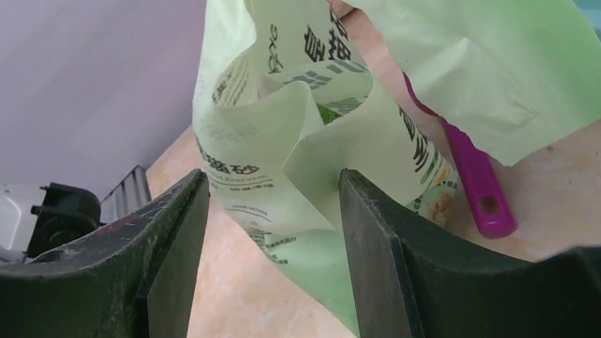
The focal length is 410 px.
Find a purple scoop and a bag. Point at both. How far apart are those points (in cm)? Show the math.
Purple scoop: at (496, 225), depth ≈ 25.7 cm
Bag: at (300, 118), depth ≈ 14.0 cm
Difference across the image ≈ 14.5 cm
Depth difference = 25.7 - 14.0 = 11.7 cm
Distance = √(difference across the image² + depth difference²) = √(14.5² + 11.7²) = 18.6 cm
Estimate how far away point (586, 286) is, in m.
0.035
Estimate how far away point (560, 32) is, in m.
0.128
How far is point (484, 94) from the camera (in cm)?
14.5
